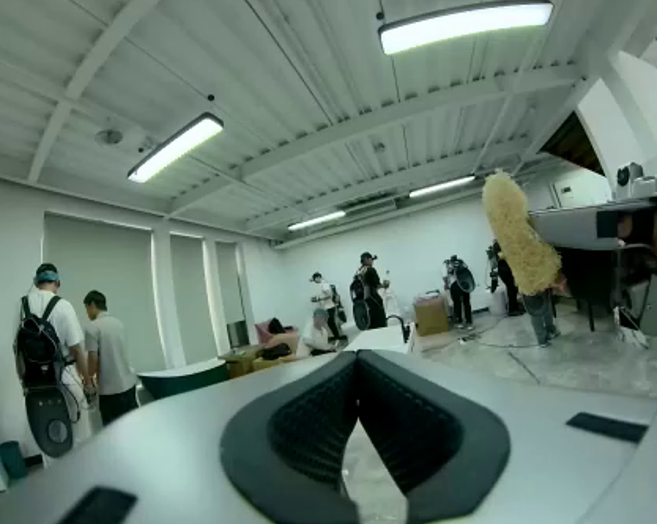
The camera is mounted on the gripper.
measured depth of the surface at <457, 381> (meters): 0.07
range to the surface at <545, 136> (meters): 2.42
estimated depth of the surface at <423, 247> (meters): 4.58
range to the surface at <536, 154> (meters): 3.07
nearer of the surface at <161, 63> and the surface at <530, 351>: surface at <161, 63>
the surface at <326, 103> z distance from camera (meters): 1.93
